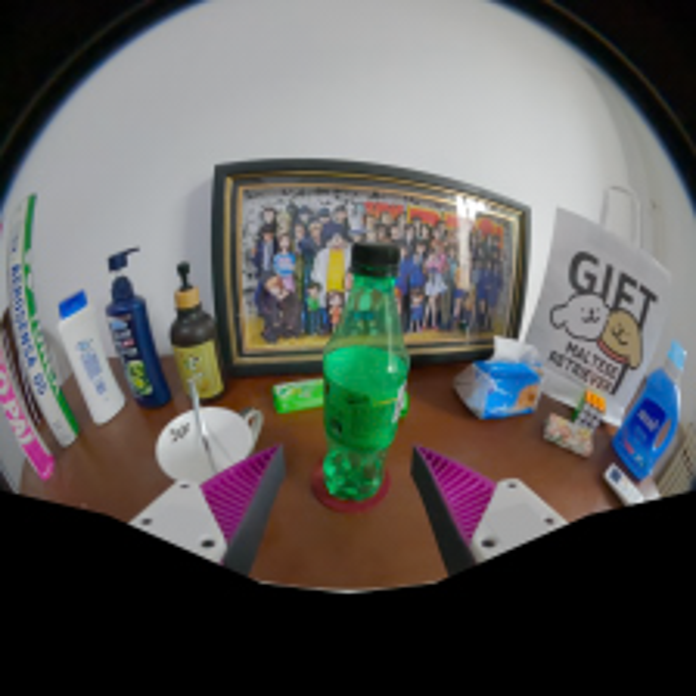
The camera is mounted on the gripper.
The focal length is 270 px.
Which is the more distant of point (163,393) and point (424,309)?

Looks like point (424,309).

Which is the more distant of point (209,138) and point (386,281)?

Looks like point (209,138).

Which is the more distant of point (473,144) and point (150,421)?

Looks like point (473,144).

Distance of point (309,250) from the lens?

Point (309,250) sits about 0.405 m away.

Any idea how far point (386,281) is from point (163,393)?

Roughly 0.381 m in a straight line.

